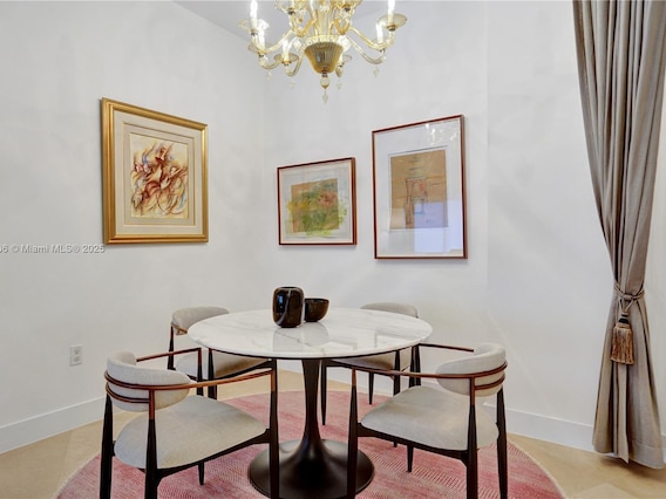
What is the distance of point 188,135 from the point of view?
11.6 feet

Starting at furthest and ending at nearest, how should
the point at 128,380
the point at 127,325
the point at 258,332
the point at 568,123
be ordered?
the point at 127,325 → the point at 568,123 → the point at 258,332 → the point at 128,380

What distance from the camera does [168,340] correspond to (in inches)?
134

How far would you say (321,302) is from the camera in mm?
2203

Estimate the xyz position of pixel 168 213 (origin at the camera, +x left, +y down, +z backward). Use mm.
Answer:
(1311, -285, -3417)

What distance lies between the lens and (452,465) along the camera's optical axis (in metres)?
2.29

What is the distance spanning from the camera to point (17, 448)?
2481mm

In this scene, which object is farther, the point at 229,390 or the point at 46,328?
the point at 229,390

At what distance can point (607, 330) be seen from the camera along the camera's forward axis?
226 centimetres

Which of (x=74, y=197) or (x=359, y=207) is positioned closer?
(x=74, y=197)

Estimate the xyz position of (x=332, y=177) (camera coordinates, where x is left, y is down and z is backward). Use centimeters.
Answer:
(1, -63, -377)

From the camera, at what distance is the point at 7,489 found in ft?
6.78

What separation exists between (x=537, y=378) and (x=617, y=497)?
729 millimetres

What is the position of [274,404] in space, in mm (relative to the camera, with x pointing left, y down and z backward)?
(225, 600, -1664)

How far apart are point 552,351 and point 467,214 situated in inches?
41.3

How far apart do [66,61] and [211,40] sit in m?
1.33

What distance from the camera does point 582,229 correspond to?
246cm

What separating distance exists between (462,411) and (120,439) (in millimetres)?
1324

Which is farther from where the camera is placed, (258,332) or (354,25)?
(354,25)

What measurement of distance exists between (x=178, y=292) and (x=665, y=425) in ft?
10.8

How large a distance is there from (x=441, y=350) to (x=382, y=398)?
0.57 m

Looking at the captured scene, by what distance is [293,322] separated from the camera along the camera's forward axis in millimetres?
2059

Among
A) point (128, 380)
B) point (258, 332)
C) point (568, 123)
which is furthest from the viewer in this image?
point (568, 123)
